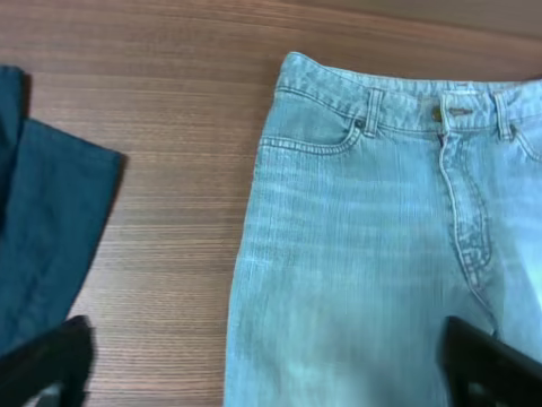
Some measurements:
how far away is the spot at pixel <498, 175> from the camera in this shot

Around 14.7 in

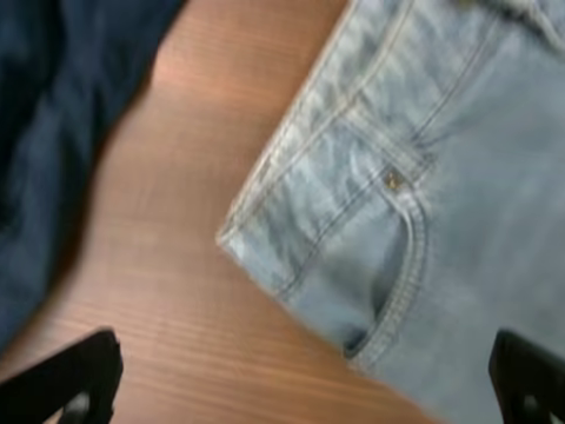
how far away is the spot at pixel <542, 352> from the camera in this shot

Around 2.9 in

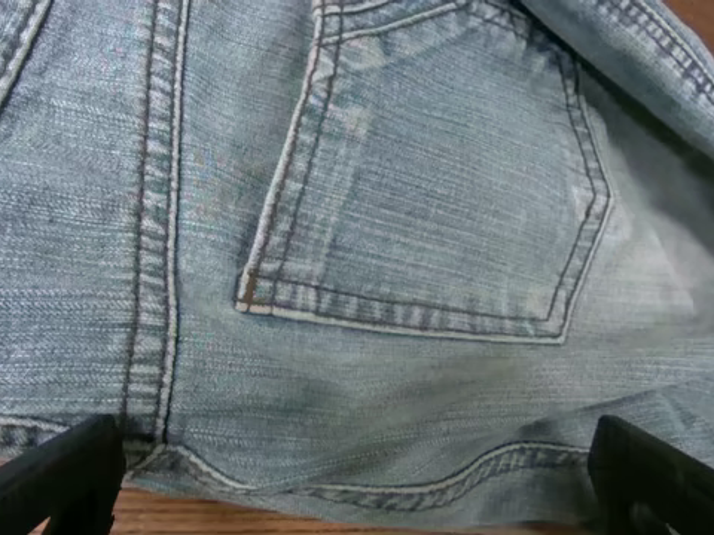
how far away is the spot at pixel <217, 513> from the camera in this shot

Around 5.2 in

